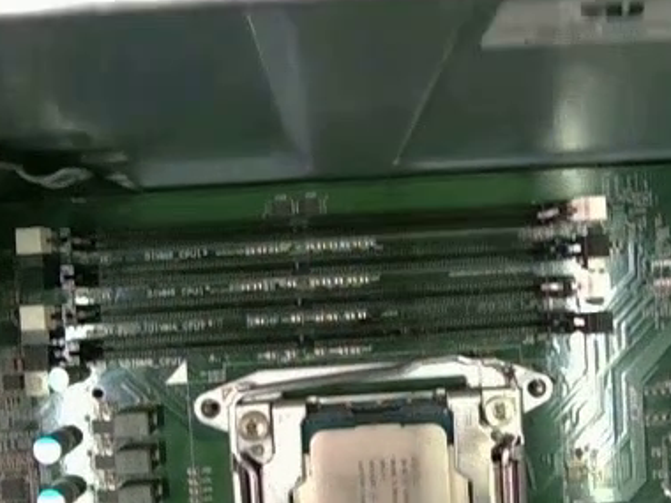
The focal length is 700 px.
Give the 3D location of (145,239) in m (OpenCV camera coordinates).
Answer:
(-0.054, -0.003, 0.202)

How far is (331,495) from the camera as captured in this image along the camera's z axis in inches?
7.57

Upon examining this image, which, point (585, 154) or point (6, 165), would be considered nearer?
point (6, 165)

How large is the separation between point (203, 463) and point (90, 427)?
0.034 meters

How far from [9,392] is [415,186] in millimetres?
132

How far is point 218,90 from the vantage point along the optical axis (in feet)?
0.406

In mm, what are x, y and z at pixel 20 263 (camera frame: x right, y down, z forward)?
(-84, 4, 188)

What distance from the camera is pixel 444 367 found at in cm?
19.9

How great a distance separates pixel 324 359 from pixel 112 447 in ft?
0.218

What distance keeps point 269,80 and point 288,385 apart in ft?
0.337

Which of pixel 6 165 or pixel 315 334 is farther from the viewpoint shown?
pixel 315 334

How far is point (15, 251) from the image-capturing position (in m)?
0.204

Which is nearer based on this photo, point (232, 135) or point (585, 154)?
point (232, 135)

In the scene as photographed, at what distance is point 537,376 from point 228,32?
0.466ft

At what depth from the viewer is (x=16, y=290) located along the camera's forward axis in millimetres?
203

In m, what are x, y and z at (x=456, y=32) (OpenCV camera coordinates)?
(0.017, -0.030, 0.099)

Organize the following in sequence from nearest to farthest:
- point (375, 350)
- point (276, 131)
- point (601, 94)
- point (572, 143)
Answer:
point (601, 94) < point (276, 131) < point (572, 143) < point (375, 350)

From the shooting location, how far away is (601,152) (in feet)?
0.629

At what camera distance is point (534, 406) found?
201mm

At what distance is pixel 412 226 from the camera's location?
20.2 cm

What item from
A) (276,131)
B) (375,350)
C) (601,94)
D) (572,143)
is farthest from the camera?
(375,350)

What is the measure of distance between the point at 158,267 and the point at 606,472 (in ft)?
0.473

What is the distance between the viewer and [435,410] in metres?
0.196
